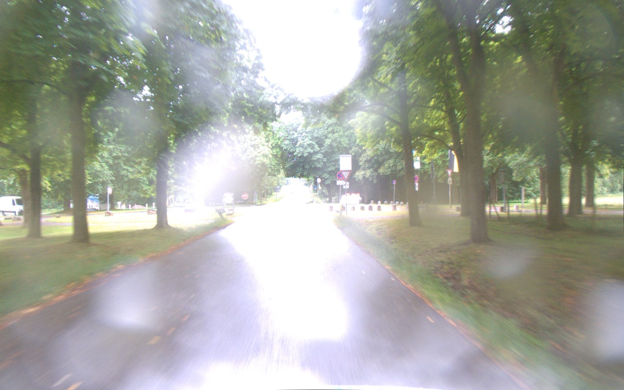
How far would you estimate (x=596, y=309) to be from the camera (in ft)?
26.4

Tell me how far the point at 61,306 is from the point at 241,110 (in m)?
18.4

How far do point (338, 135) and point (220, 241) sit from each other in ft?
187

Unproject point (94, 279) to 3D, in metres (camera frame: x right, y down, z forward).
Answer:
(-4.27, 1.60, 10.09)

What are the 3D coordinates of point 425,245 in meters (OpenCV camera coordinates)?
(3.90, 1.82, 18.86)

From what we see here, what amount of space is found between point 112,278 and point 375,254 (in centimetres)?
688

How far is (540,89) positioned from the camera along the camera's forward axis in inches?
851

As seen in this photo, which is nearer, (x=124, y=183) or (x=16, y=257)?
(x=16, y=257)

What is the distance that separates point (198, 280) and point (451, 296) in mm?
4374

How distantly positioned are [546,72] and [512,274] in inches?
613

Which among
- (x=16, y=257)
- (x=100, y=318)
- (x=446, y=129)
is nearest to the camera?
(x=100, y=318)

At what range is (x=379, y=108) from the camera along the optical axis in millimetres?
26057

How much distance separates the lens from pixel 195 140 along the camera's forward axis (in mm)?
29784

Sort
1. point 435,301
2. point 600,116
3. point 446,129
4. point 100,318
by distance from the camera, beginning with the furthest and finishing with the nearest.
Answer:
point 446,129, point 600,116, point 435,301, point 100,318

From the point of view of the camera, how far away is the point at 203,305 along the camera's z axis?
7113 millimetres

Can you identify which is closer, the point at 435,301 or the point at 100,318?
the point at 100,318

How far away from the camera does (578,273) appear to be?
10328mm

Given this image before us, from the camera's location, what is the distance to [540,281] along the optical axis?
32.8 ft

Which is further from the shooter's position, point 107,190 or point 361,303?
point 107,190

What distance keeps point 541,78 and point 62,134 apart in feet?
71.8

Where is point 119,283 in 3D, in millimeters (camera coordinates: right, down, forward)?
(-3499, 1554, 9293)

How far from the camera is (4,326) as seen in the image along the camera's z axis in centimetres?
649

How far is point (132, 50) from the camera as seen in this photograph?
1128 centimetres
